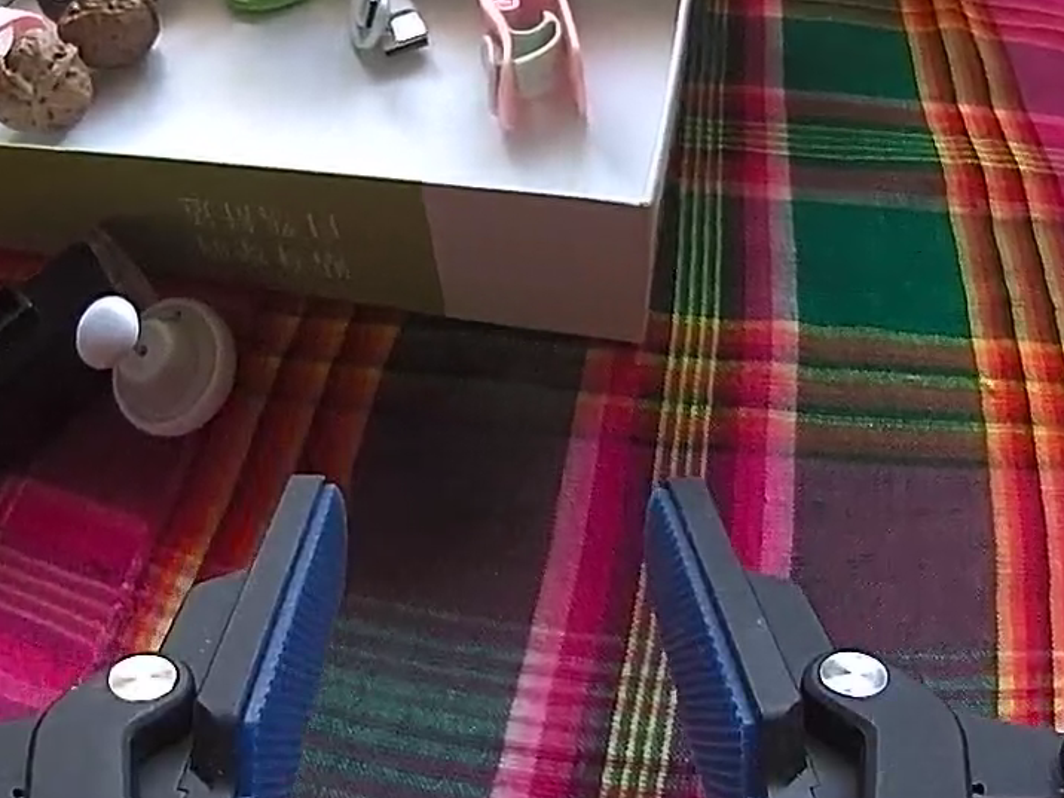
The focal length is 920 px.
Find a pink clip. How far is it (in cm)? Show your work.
Pixel: (538, 28)
Edges: (485, 52), (578, 39)
Span in pixels = √((578 - 485)² + (52 - 39)²) = 94 px
True span ≈ 2.3 cm
Depth = focal length × true span / span in pixels = 920 × 2.3 / 94 = 22.5 cm
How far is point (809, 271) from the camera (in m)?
0.177
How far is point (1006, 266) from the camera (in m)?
0.172
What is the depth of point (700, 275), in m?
0.179
